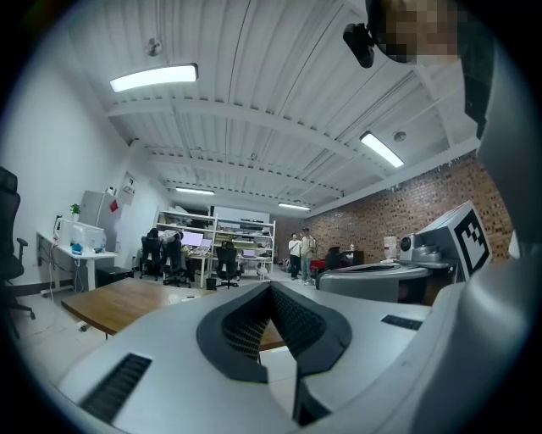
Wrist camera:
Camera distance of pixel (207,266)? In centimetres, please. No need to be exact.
I'd estimate 332cm.

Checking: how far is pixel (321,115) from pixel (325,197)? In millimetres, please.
About 3169mm apart.

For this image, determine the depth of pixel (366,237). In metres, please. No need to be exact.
Roughly 2.72m.

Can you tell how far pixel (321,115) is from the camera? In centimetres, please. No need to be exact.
Approximately 150cm.

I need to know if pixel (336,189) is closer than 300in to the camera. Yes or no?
Yes.

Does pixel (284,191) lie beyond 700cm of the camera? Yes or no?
No.

